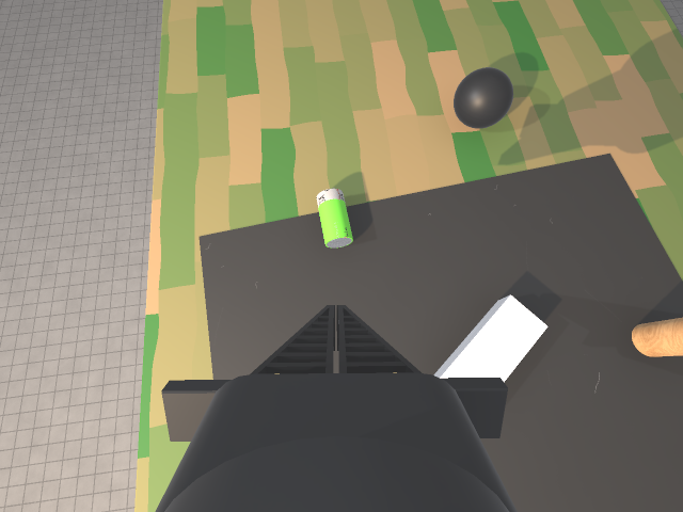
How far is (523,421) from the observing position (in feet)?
0.906

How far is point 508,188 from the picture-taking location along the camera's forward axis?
0.346m

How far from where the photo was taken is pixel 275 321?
301mm

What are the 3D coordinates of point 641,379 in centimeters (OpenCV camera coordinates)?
(25.4, 10.4, 28.7)

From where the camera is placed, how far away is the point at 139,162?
4.739 ft

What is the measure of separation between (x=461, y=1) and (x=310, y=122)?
0.875 ft

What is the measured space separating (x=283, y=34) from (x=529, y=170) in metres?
0.328

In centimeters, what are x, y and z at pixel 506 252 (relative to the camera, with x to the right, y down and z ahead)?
(15.7, -0.4, 32.4)

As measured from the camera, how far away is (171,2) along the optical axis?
43.1cm

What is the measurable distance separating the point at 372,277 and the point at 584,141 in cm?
27.8

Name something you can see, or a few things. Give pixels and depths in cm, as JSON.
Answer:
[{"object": "block", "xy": [495, 342], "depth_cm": 27.2}, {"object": "cylinder", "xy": [660, 338], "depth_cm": 27.1}, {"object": "ball", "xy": [483, 97], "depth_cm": 32.3}, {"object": "battery", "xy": [334, 218], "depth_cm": 30.5}]

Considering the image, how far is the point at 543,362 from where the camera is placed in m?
0.291

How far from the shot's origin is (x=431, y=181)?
34.9 centimetres

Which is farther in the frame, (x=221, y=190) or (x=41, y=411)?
(x=41, y=411)

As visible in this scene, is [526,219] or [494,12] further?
[494,12]

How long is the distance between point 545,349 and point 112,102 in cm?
191.1

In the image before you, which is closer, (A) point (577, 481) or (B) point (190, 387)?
(B) point (190, 387)

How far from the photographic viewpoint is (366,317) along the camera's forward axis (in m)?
0.303
